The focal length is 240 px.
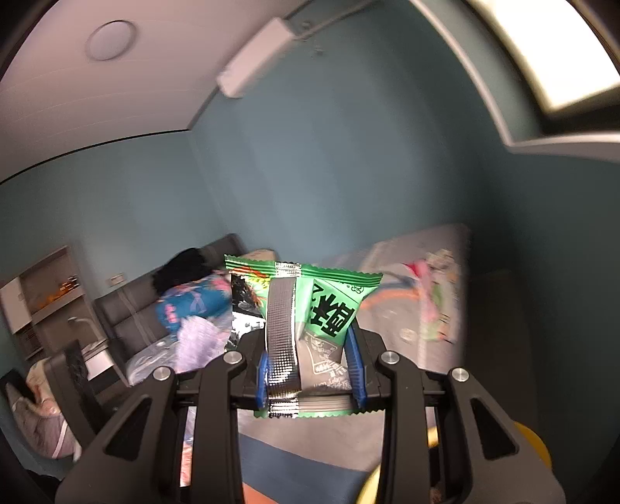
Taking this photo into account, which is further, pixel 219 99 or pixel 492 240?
pixel 219 99

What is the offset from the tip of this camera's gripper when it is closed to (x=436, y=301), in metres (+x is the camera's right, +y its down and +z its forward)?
(0.424, 0.133, 0.593)

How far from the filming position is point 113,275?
1718 millimetres

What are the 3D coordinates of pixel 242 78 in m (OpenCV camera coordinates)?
(-0.648, -1.625, 1.725)

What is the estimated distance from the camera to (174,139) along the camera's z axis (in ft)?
8.175

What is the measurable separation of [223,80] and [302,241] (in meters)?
1.885

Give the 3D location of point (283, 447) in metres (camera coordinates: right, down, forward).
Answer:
(-0.068, 0.467, 0.421)

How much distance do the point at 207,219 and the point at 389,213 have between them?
6.955ft

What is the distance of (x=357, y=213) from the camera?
73.22 inches

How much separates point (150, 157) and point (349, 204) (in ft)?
7.816

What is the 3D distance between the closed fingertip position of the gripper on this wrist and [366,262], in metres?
1.473

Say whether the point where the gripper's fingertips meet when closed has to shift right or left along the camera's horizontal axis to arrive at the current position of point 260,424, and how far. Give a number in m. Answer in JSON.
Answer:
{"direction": "left", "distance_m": 0.146}

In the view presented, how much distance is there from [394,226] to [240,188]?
5.488 feet

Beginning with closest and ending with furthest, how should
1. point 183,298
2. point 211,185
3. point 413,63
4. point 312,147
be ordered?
point 413,63 → point 183,298 → point 312,147 → point 211,185

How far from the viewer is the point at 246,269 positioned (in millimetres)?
104

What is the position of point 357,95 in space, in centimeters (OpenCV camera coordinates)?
(33.4, -114.4, 145.8)

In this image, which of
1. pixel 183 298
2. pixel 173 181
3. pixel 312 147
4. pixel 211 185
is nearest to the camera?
pixel 183 298

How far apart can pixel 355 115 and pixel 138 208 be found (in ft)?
7.589

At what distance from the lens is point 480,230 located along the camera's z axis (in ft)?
4.444

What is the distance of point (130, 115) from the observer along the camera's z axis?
1620mm

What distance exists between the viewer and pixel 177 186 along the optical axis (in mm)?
2460

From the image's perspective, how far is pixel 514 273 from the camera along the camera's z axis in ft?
3.697

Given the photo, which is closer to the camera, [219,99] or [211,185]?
[219,99]

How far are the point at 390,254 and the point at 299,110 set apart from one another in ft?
4.509

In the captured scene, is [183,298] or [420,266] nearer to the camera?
[420,266]

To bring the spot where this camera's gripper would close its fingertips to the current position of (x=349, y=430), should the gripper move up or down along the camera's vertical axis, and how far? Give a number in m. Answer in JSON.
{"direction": "down", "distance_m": 0.361}

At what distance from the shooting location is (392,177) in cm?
159.1
